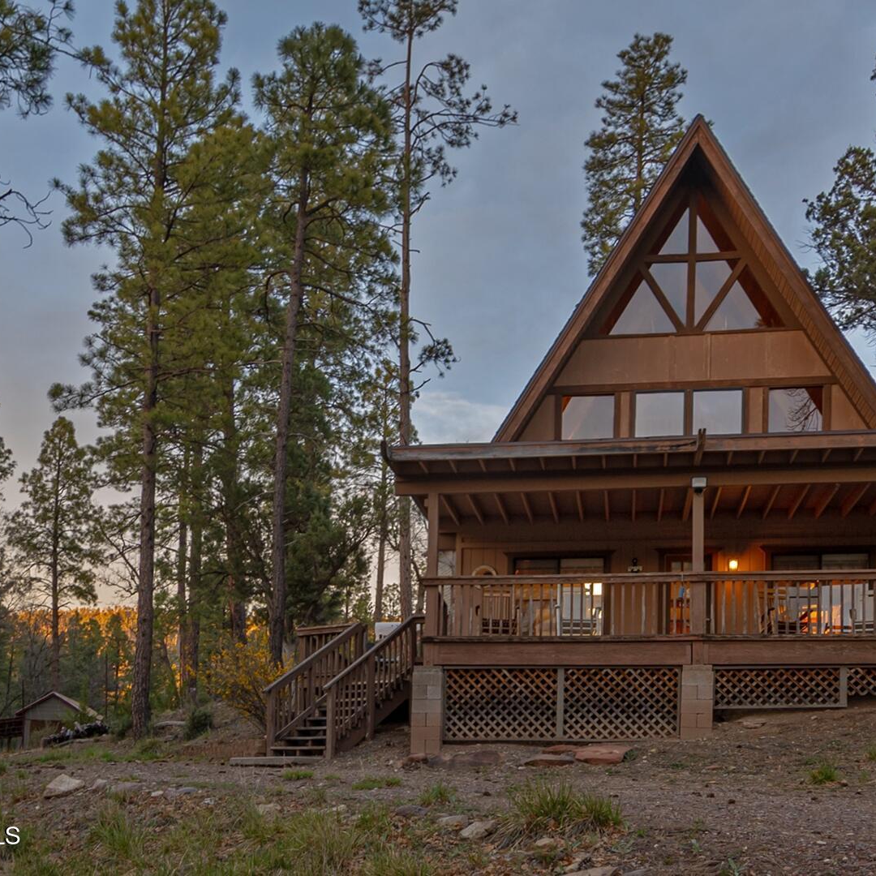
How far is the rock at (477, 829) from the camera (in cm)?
670.0
